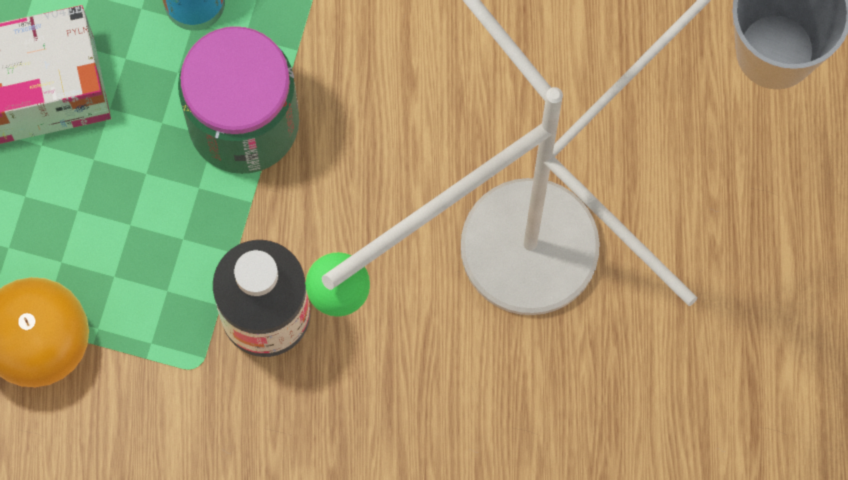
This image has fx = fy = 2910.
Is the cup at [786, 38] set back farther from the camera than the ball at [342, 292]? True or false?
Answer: true
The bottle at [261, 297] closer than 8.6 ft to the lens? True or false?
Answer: true
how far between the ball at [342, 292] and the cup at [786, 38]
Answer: 1.4 ft
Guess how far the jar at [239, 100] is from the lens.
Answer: 6.9 ft
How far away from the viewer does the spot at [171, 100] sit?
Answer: 7.3 ft
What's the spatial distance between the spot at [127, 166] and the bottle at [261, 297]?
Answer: 0.7 ft
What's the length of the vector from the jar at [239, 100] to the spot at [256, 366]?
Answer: 0.7 ft
